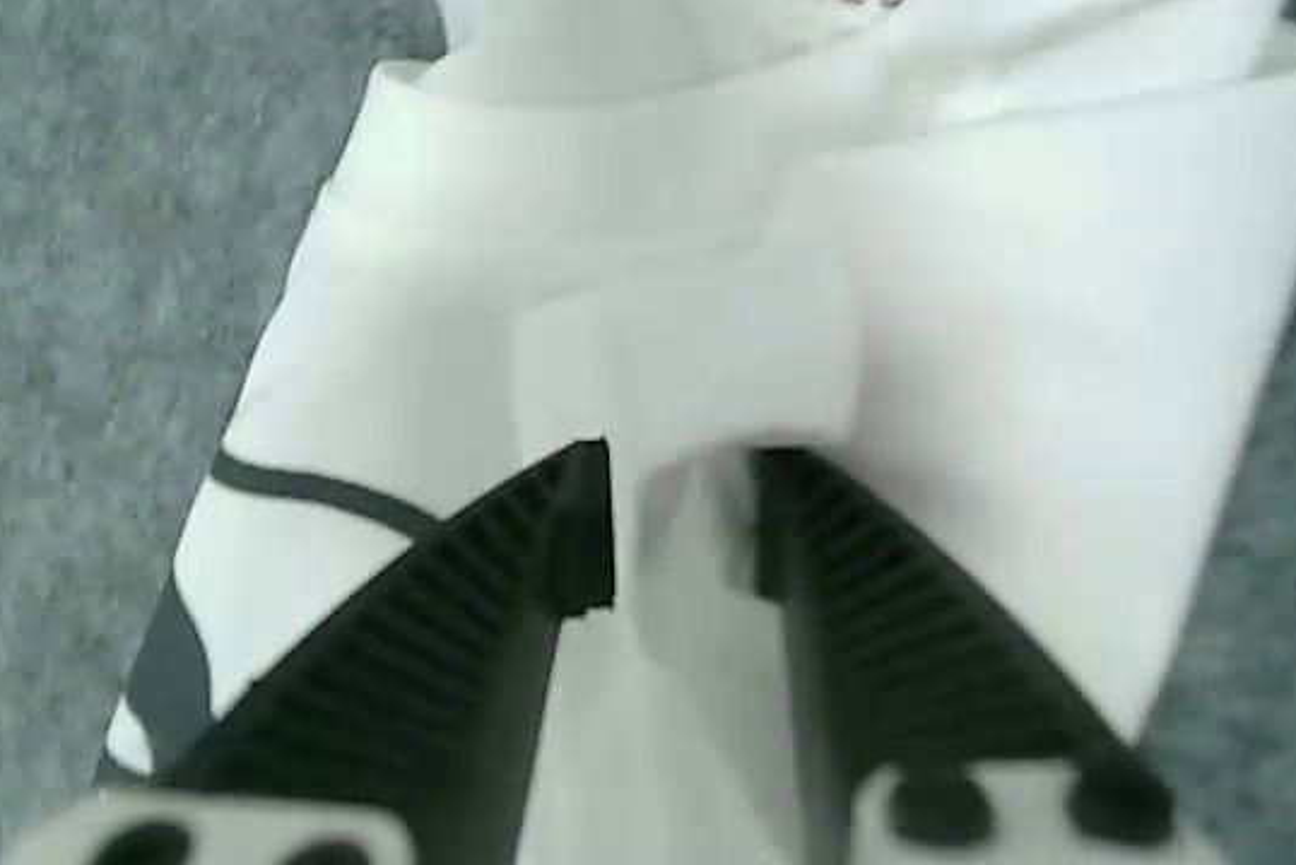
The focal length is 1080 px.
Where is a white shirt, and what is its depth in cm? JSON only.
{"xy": [943, 263], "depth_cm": 12.8}
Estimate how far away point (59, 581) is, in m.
0.18
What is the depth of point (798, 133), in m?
0.13
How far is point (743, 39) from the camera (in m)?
0.14
